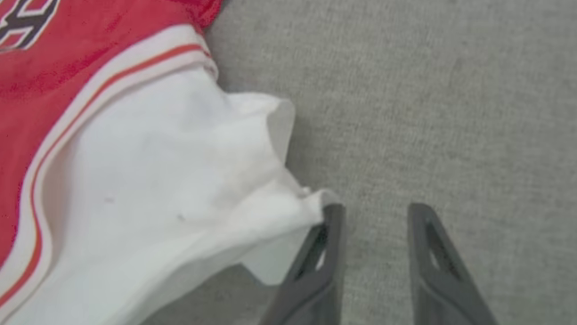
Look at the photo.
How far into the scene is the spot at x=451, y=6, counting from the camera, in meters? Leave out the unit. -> 0.180
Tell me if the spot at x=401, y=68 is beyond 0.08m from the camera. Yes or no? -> Yes
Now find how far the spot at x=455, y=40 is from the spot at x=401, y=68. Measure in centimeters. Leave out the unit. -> 2.6
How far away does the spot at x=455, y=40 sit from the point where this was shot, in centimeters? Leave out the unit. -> 17.3
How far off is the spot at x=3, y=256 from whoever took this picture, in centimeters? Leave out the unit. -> 17.3
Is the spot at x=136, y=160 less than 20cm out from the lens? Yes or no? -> Yes
